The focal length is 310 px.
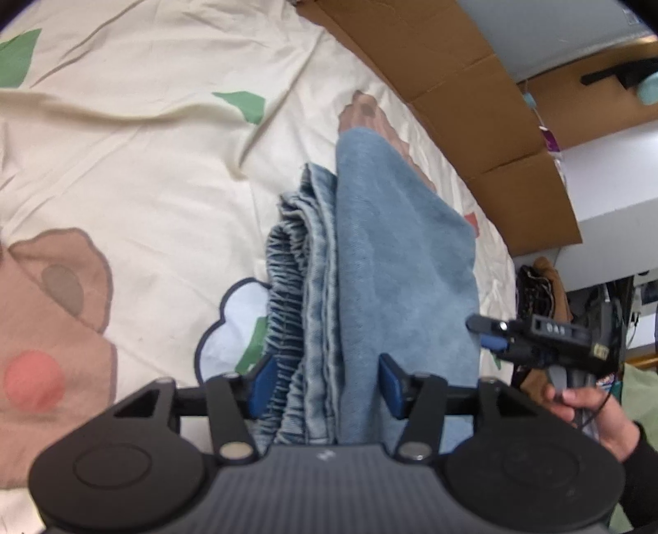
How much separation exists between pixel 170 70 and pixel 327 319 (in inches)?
9.24

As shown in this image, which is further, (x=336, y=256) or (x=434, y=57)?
(x=434, y=57)

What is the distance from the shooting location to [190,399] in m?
0.09

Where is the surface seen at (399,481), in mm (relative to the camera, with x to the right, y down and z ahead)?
(15, 39, 50)

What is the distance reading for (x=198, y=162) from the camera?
0.614 feet

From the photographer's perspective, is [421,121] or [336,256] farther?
[421,121]

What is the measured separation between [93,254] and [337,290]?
14.3 cm

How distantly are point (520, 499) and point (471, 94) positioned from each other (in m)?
0.63

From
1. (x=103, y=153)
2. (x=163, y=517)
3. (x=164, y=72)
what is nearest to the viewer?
(x=163, y=517)

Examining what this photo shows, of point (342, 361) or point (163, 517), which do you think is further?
point (342, 361)

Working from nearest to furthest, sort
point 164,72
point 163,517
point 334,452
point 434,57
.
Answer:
point 163,517
point 334,452
point 164,72
point 434,57

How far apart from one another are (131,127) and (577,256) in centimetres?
86.2

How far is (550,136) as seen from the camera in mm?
455

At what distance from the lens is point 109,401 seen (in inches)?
4.83

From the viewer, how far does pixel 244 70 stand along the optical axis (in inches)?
8.86

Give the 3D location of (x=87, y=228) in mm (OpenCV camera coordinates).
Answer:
(-137, -34, 133)

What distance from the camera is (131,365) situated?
0.450ft

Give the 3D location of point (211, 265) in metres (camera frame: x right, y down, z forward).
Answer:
(-0.072, -0.014, 0.183)

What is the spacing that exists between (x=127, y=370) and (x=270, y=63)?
30.1 cm

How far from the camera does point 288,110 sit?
25.6cm

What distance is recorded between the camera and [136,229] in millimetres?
154

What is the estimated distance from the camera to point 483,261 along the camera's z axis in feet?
1.67

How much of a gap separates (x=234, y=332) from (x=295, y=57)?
300 millimetres
